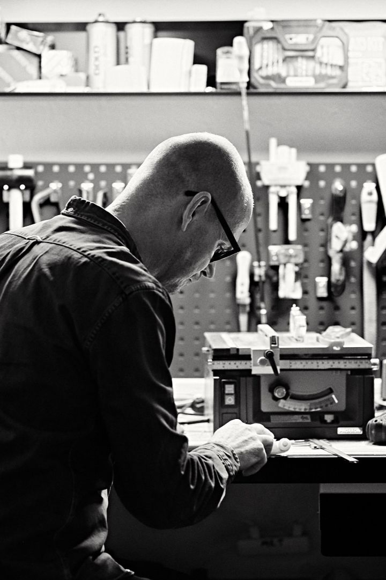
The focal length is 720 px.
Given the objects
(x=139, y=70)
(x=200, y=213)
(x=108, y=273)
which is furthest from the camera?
(x=139, y=70)

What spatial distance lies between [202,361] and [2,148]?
3.83 feet

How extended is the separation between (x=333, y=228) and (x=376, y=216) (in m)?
0.18

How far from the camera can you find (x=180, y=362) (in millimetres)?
2850

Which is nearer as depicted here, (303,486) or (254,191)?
(303,486)

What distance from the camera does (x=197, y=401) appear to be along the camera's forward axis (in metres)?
2.32

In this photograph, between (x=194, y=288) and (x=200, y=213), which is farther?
(x=194, y=288)

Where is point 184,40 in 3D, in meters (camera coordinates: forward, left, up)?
(2.67, 0.03, 0.93)

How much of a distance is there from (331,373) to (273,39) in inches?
53.7

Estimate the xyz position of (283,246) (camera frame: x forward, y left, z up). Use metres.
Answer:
(2.73, -0.35, 0.17)

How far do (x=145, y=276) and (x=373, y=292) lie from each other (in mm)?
1870

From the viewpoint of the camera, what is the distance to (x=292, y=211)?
2.74 metres

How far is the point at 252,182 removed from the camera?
2805 millimetres

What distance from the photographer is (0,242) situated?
1248 millimetres

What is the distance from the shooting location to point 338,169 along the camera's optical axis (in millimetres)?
2816

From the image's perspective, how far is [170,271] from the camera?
1.30 meters

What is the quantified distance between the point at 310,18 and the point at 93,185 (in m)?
1.07

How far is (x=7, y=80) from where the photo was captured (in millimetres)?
2691

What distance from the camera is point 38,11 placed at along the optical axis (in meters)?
2.83

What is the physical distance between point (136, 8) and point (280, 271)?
1175 millimetres

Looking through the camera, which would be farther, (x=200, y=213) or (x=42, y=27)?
(x=42, y=27)

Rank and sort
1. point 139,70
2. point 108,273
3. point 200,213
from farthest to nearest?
point 139,70 → point 200,213 → point 108,273

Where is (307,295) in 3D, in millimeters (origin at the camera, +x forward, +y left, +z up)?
(2824, -450, -21)
